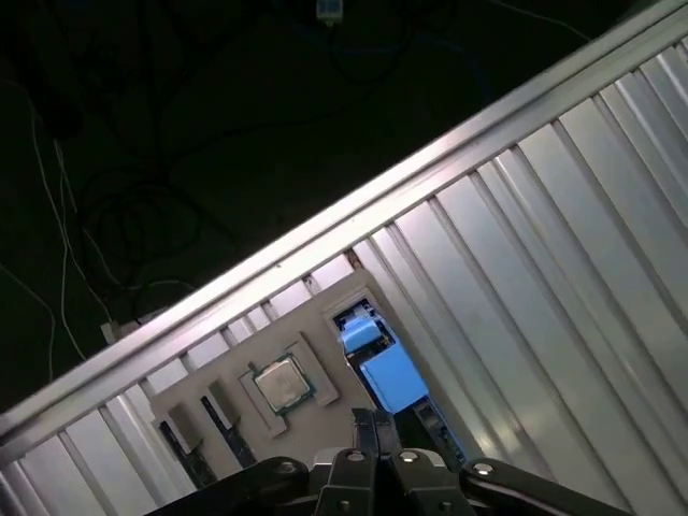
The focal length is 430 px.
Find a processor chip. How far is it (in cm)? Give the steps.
Pixel: (281, 382)
Opposite edges: (271, 365), (294, 403)
Size in pixels = sqrt((294 - 271)**2 + (403 - 365)**2) = 44 px
True size ~ 3.4 cm
Distance from the camera = focal length * true size / size in pixels = 430 * 3.4 / 44 = 33.2 cm
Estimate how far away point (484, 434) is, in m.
0.346
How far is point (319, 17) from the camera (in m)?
1.198
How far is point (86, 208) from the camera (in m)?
1.213
